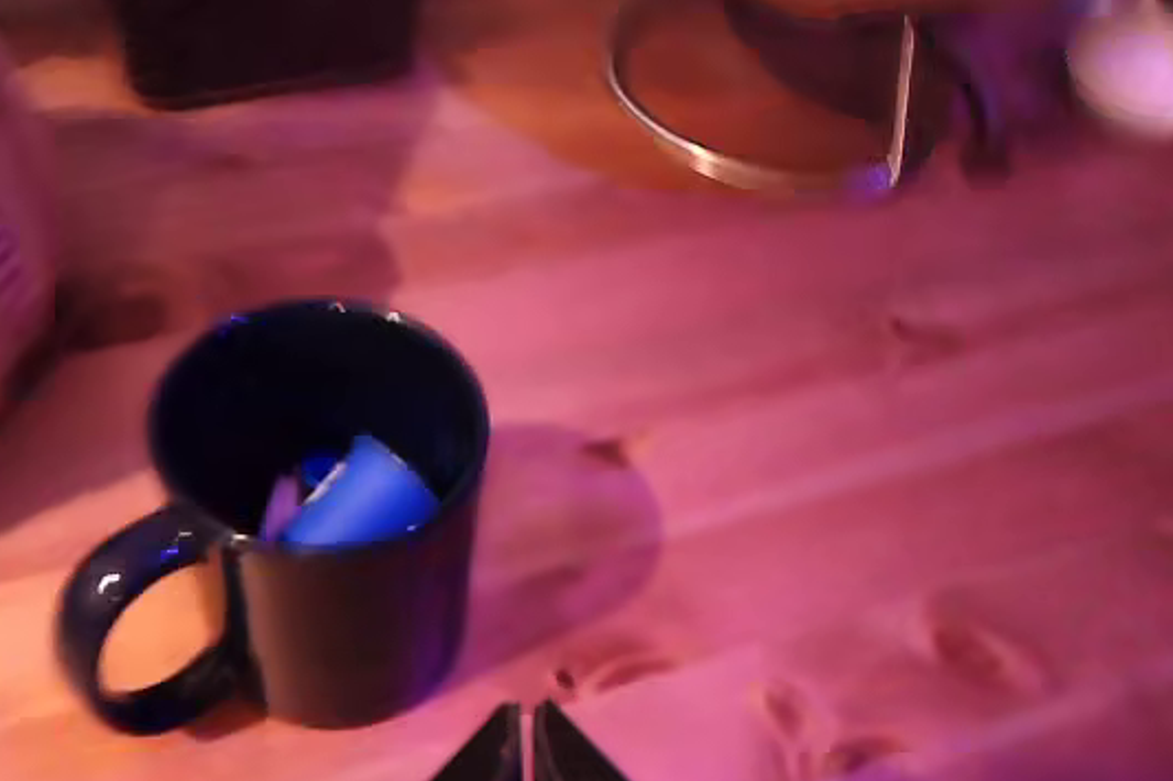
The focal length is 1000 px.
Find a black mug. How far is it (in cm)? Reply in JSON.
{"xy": [337, 632], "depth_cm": 24.5}
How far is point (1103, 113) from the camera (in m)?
0.519
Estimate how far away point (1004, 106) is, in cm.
51.4
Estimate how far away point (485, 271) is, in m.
0.416
